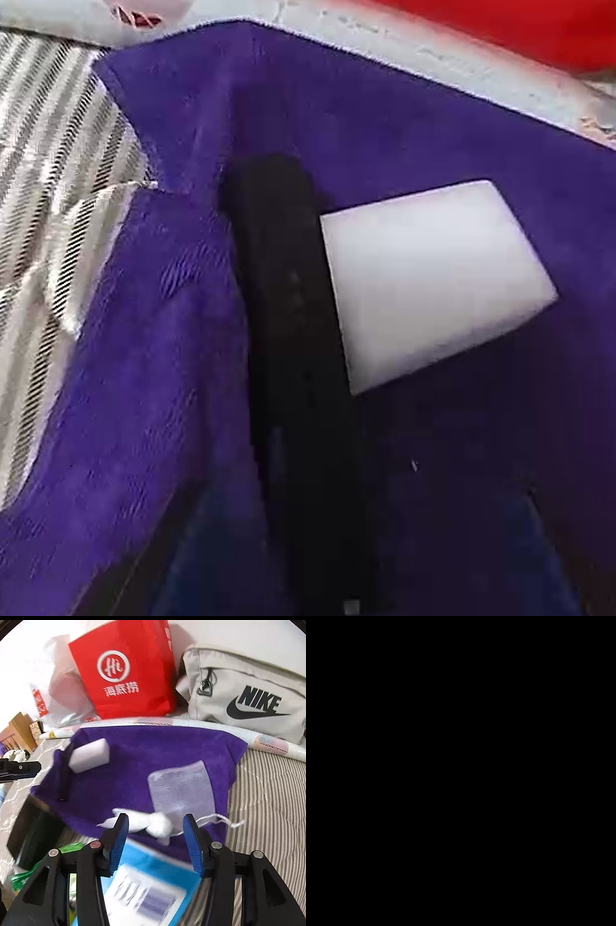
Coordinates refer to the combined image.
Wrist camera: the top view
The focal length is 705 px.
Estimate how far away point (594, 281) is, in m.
0.290
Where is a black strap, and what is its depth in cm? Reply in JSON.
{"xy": [310, 400], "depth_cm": 18.8}
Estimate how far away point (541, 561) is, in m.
0.102
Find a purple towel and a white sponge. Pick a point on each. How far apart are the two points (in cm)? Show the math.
Purple towel: at (560, 417), depth: about 25.3 cm
White sponge: at (436, 286), depth: about 21.5 cm
Offset in the image plane: about 6.8 cm
Depth offset = 25.3 - 21.5 = 3.8 cm
Distance = sqrt(offset in the image plane^2 + depth offset^2) = sqrt(6.8^2 + 3.8^2) = 7.8 cm
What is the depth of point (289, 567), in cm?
18.3
